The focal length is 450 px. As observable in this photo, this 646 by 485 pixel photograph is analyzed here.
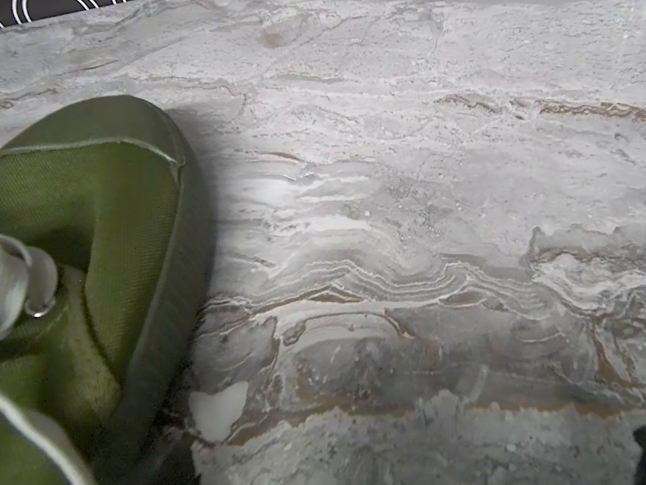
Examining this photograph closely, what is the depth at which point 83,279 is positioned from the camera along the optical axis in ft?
0.566

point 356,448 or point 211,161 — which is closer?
point 356,448

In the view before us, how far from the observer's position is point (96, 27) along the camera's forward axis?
1.199 feet

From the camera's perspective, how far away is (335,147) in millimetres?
222

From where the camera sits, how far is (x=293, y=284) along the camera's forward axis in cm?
18.6

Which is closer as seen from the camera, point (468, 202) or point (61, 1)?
point (468, 202)

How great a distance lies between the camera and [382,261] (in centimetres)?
18.1

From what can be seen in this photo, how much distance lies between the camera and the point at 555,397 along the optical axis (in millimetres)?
135

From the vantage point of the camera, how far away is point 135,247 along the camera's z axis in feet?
0.555

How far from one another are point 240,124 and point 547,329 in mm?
180

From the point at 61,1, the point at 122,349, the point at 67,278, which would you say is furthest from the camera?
the point at 61,1

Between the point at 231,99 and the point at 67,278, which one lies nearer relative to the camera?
the point at 67,278

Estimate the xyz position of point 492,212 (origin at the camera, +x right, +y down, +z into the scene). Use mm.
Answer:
(71, -12, 178)

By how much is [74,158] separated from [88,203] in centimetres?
2.2

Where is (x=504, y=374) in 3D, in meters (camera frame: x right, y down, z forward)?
(0.061, 0.041, 0.144)

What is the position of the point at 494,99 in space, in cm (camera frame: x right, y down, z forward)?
(8.7, -6.8, 21.4)

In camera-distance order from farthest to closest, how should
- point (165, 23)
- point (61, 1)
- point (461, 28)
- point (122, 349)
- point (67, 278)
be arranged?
1. point (61, 1)
2. point (165, 23)
3. point (461, 28)
4. point (67, 278)
5. point (122, 349)

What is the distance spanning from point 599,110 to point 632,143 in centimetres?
2.4

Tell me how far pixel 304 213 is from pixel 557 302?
0.364 ft

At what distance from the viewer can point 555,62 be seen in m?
0.218

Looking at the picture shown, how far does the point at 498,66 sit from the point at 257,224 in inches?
5.84

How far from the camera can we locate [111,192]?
0.186 m

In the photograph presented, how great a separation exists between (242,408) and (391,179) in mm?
104
